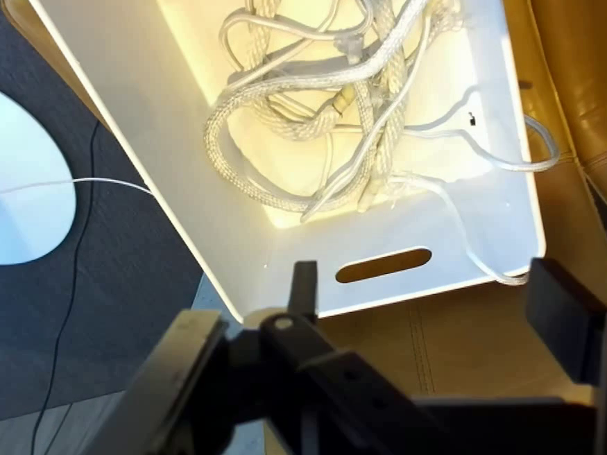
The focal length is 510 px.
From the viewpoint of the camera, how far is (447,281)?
1.462 feet

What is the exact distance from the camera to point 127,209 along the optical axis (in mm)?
1460

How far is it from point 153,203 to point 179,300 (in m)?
0.343

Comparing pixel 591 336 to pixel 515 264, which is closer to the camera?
pixel 591 336

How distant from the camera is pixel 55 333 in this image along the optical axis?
172.0 cm

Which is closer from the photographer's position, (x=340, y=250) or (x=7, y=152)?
(x=340, y=250)

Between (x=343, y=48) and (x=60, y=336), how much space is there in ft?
5.233

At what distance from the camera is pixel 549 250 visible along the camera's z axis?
1.594 ft

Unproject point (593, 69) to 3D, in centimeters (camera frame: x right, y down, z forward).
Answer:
(28.7, -15.7, 48.7)

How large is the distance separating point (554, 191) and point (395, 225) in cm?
16.7

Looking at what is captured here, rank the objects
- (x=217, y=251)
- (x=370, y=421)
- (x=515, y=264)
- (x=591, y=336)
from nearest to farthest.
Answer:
(x=370, y=421) → (x=591, y=336) → (x=515, y=264) → (x=217, y=251)

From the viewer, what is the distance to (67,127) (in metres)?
1.363

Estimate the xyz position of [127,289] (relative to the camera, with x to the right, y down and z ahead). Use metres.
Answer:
(-0.538, 0.192, 1.606)

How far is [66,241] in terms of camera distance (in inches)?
60.27

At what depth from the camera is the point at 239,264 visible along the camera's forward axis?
525mm

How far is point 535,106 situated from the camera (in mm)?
507

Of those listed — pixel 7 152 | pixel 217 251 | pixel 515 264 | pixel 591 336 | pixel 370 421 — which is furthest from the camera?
pixel 7 152

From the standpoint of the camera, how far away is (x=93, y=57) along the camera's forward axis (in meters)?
0.391

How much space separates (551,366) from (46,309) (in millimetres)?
1623

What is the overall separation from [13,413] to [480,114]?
205.7 centimetres

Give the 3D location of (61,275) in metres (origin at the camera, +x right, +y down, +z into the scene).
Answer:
(-0.730, 0.145, 1.595)

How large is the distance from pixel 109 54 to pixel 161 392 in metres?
0.375

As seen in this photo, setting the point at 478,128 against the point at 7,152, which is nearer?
the point at 478,128
